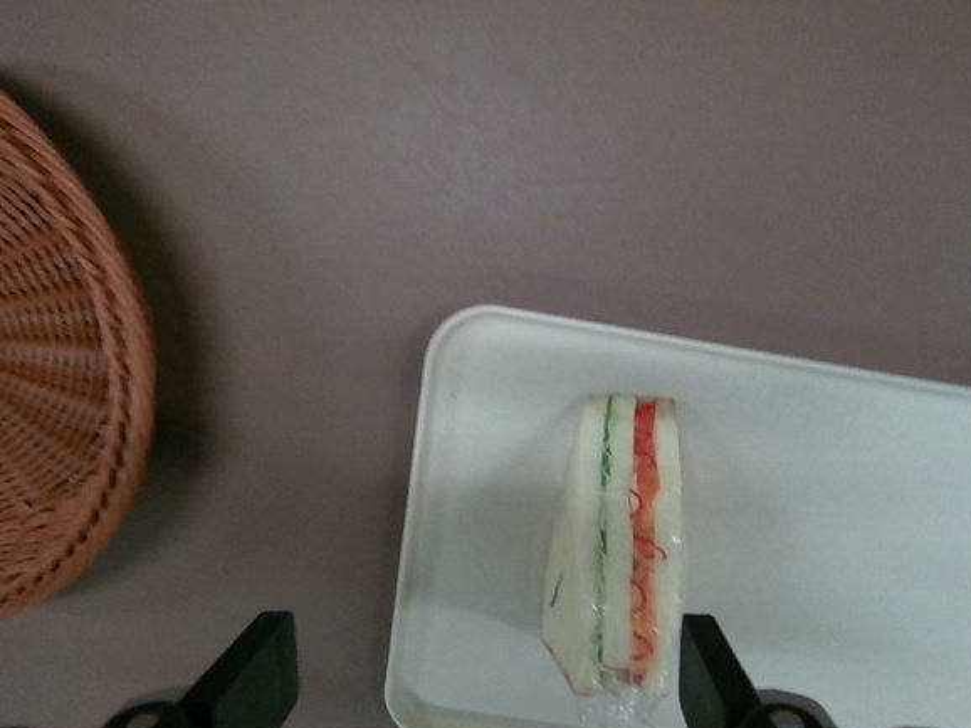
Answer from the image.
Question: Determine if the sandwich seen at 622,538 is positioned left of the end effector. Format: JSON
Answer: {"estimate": false}

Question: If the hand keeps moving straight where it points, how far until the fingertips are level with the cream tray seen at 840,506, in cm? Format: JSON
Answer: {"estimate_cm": 19.5}

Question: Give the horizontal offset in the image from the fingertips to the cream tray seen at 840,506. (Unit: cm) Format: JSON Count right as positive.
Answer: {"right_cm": 18.0}

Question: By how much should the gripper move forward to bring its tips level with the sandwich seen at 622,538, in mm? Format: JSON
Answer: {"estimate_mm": 137}

